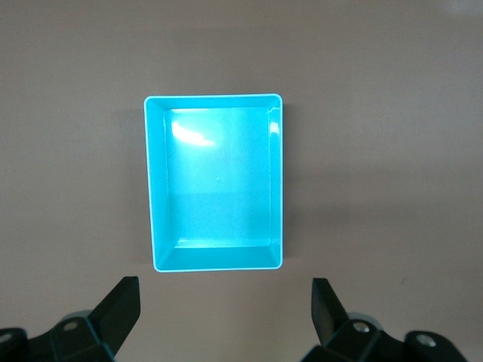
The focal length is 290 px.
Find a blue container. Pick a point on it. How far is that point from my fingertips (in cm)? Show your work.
Where the fingertips would meet: at (225, 294), depth ≈ 16.4 cm
Blue container: at (213, 146), depth ≈ 61.7 cm
Ahead = object depth − fingertip depth = 61.7 − 16.4 = 45.3 cm
Right of the fingertips ≈ -5.3 cm
Down from the fingertips ≈ -14.1 cm
Total distance = √(ahead² + right² + down²) = √(45.3² + (-5.3)² + (-14.1)²) = 47.7 cm
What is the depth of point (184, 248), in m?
0.640
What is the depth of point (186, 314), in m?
0.663
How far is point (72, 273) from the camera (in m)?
0.641
